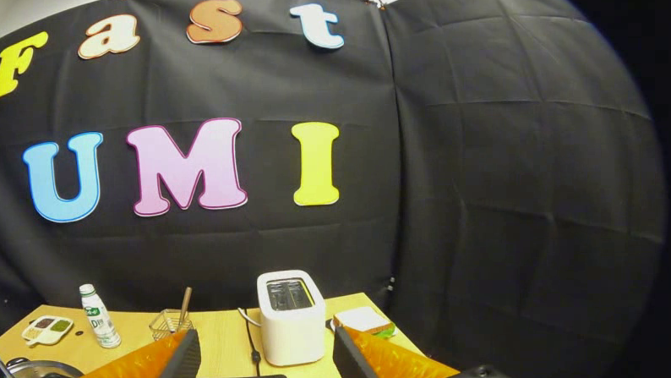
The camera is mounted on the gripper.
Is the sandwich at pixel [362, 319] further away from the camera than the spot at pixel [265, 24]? Nope.
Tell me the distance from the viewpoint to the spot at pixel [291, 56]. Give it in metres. 0.934
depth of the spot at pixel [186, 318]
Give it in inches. 20.6
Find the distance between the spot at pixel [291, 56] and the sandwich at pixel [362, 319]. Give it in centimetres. 102.1
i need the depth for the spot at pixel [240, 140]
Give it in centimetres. 85.2
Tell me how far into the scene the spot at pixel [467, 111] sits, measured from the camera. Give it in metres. 0.904
